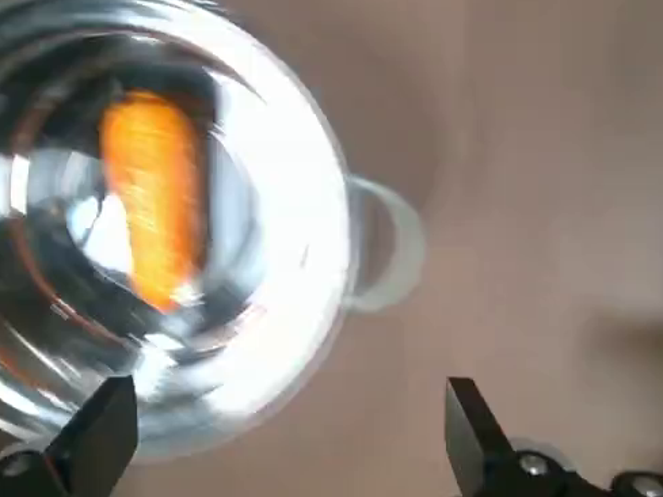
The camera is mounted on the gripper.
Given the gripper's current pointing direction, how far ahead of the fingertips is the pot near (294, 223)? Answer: 19.4 centimetres.
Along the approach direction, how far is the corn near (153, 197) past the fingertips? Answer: 17.3 centimetres.
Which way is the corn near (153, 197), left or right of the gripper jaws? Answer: Left.
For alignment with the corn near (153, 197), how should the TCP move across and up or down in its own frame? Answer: Left by 9.7 centimetres, up by 3.5 centimetres.
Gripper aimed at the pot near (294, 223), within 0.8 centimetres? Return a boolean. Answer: False
